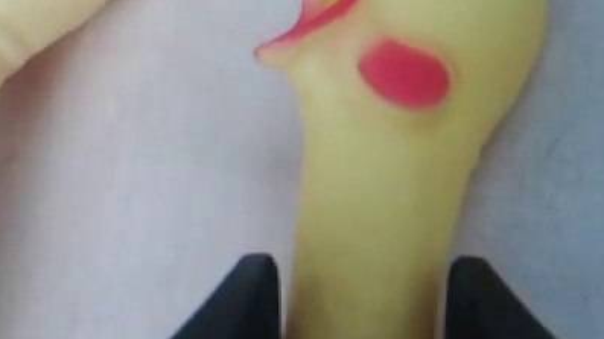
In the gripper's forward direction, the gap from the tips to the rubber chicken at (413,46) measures 1.1 cm.
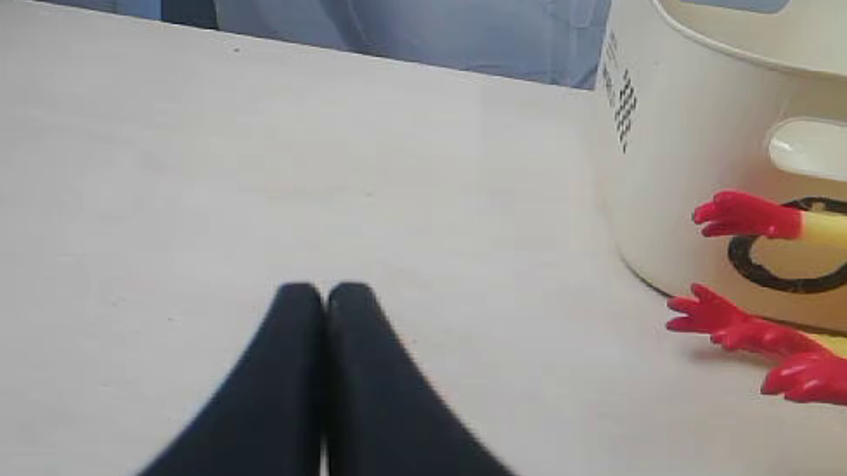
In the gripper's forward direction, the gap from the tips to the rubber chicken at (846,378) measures 14.1 cm.
